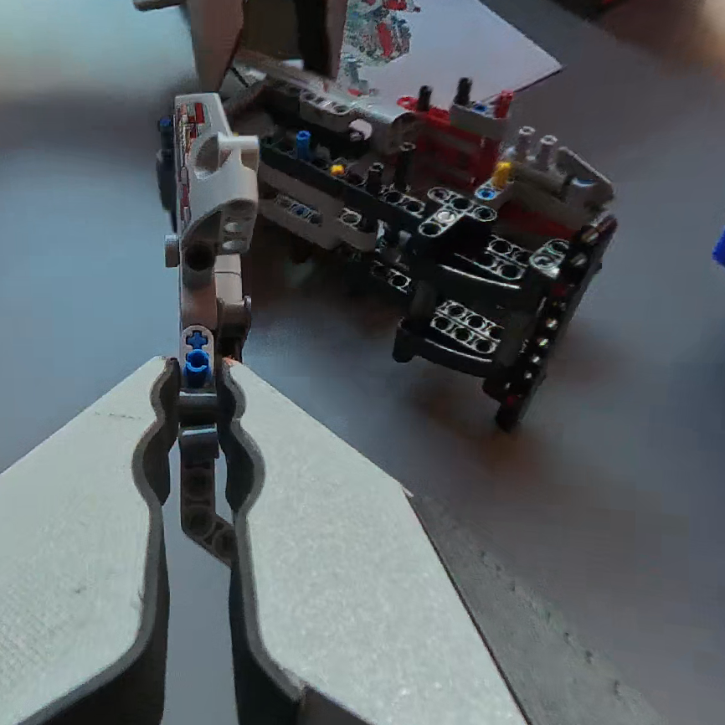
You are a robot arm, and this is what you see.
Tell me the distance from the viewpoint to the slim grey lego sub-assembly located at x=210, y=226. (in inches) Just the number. 5
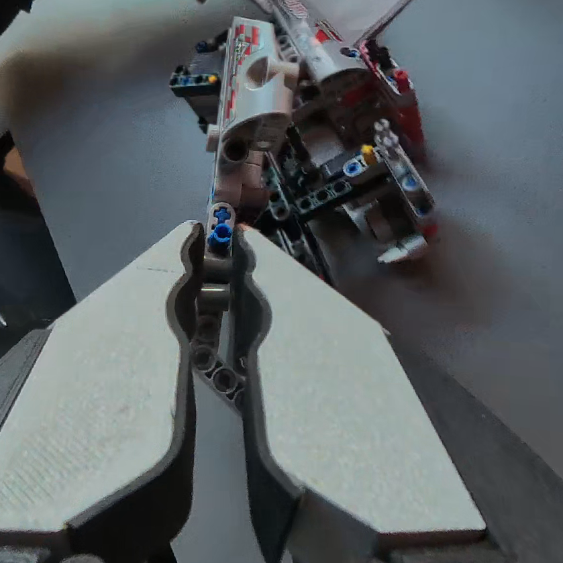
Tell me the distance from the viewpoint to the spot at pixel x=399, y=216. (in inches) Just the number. 10
